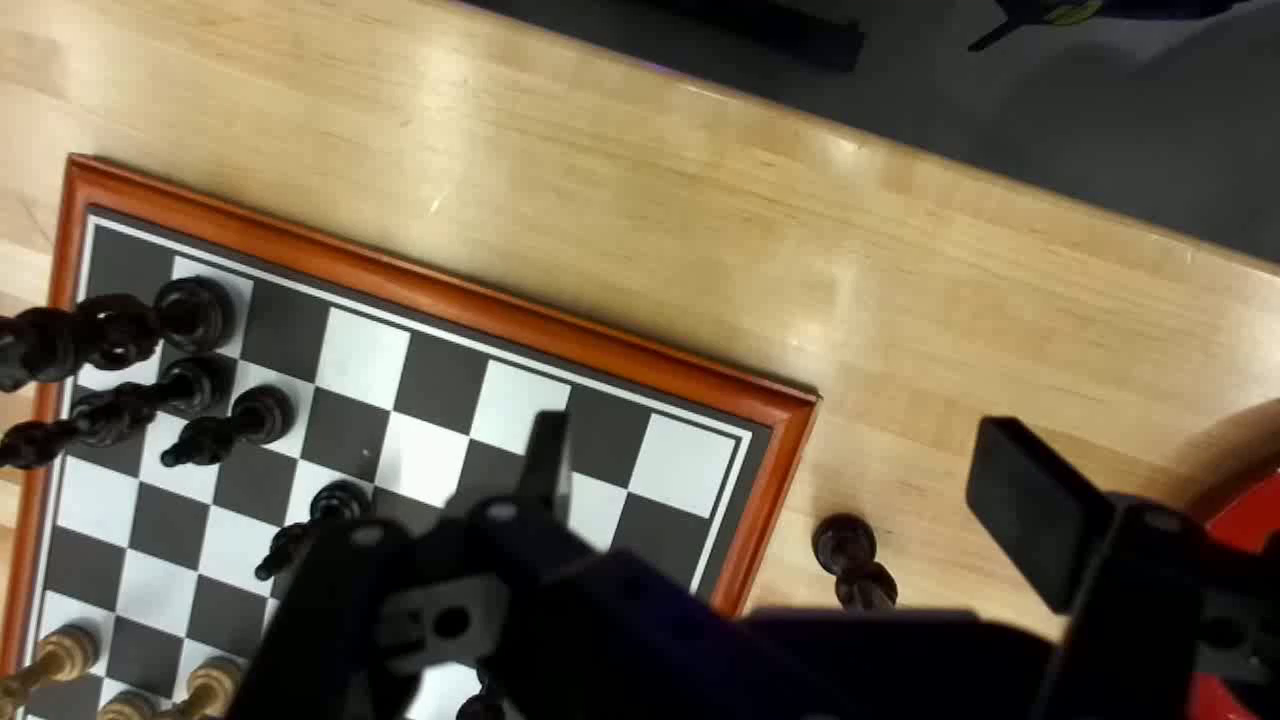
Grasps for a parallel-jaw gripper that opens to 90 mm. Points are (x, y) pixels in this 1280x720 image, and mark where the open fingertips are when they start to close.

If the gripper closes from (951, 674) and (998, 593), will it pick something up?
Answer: No

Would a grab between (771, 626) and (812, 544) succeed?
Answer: No

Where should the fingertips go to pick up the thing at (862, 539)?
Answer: [[856, 516], [856, 605]]

